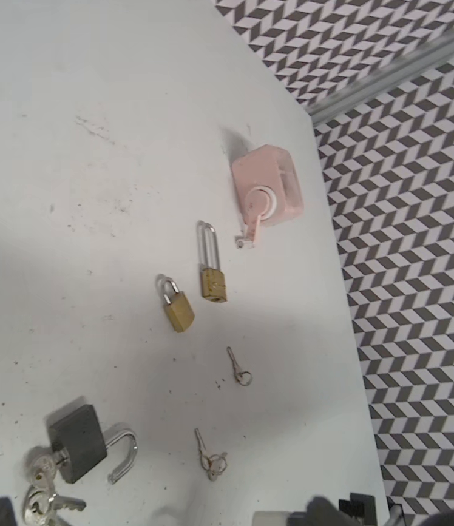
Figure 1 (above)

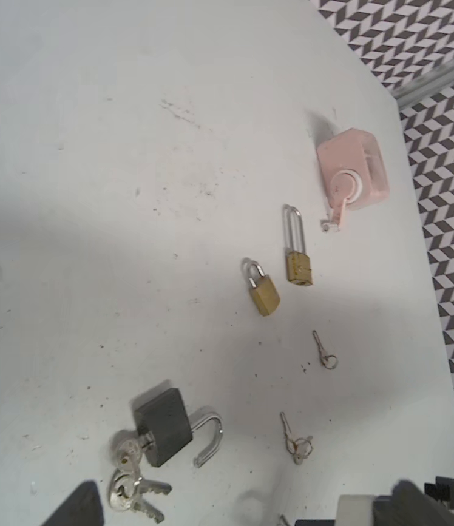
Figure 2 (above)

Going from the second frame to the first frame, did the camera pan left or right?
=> Right.
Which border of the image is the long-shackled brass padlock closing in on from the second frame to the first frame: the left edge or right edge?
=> Left edge.
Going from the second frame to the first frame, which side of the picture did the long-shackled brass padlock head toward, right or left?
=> Left.
